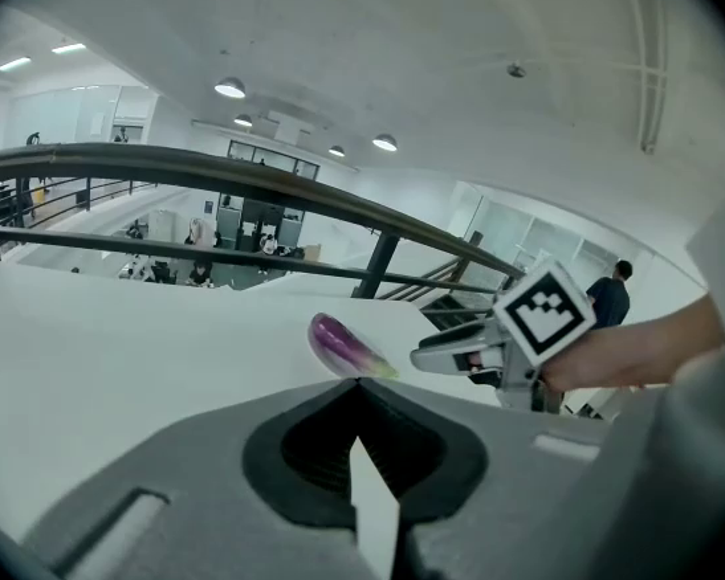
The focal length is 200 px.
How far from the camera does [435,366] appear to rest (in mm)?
216

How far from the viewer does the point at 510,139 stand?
2.544 m

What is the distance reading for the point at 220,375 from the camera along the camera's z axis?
23.6cm

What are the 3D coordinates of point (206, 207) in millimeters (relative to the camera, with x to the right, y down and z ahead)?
(-5479, -2893, 5631)

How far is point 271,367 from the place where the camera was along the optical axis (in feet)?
0.932

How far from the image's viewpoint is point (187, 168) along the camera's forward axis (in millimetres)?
314

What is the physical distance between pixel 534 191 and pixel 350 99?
14.776 ft

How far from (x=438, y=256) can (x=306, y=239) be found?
647.9cm

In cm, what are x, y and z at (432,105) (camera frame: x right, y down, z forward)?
(149.0, -386.4, 315.4)

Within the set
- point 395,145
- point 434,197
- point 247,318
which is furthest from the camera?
point 434,197

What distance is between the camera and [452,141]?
11.394 feet

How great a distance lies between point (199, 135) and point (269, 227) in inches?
166.55

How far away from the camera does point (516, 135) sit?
2.447 meters

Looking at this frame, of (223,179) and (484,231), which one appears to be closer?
(223,179)

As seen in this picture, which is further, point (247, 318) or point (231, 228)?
point (231, 228)

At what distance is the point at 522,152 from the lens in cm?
246.7

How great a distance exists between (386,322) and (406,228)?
0.337m
